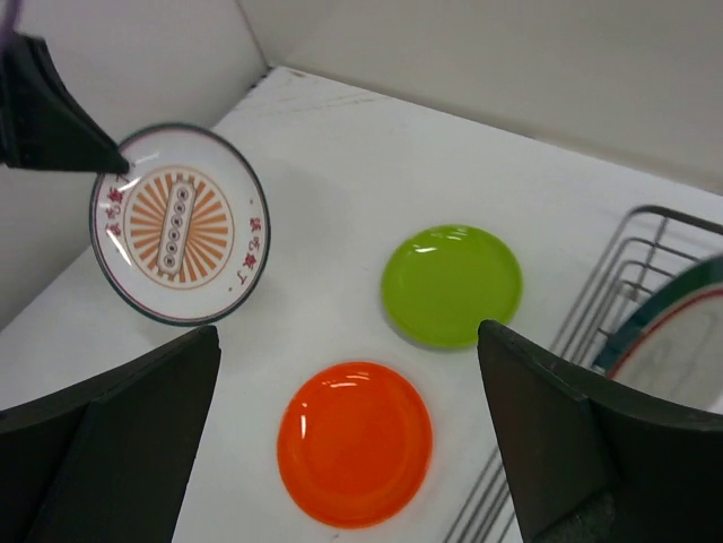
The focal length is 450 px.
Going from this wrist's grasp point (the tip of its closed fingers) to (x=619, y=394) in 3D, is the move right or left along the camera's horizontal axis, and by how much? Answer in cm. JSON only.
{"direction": "right", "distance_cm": 5.4}

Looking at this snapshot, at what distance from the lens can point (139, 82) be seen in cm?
67.2

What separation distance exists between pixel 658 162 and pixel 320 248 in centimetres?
41.0

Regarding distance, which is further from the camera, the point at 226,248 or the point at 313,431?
the point at 313,431

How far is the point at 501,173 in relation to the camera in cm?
56.5

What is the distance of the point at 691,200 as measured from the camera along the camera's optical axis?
48.8 centimetres

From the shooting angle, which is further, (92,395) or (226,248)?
(226,248)

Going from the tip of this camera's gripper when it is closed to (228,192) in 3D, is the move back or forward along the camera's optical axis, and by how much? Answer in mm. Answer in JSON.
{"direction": "forward", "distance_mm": 218}

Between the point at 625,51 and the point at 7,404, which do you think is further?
the point at 7,404

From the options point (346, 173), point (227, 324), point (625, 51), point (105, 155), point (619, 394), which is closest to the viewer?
point (619, 394)

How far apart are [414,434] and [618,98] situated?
415mm

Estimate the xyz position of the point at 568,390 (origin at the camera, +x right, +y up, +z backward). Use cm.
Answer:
(4.0, -2.2, -8.6)

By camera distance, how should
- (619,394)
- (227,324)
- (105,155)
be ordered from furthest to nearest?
(227,324)
(105,155)
(619,394)

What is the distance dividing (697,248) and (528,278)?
17.3 cm

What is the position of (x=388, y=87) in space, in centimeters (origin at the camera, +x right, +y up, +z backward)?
(3.8, 28.8, -68.5)

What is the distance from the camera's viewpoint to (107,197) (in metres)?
0.392

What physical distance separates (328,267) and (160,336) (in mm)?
225

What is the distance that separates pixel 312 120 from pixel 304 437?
1.573 ft

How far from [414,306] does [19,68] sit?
1.315ft

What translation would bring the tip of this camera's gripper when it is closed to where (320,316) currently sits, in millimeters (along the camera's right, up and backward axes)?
(-45, -29, -366)

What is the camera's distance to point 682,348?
1.041 feet

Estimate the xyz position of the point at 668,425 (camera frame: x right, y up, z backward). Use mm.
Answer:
(42, -21, -61)

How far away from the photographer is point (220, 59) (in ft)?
2.509

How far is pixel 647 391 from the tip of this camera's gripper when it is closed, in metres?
0.285

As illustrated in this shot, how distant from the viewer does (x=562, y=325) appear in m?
0.450

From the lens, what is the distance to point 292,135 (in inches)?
27.26

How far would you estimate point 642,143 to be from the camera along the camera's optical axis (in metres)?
0.503
